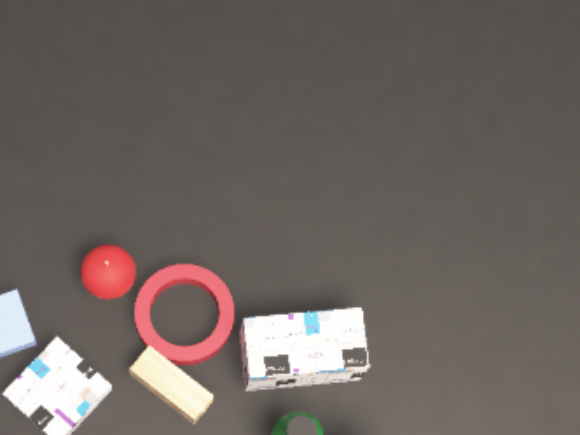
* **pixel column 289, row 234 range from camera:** 1.5 m
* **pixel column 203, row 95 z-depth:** 1.6 m
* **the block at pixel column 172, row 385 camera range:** 1.4 m
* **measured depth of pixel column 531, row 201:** 1.6 m
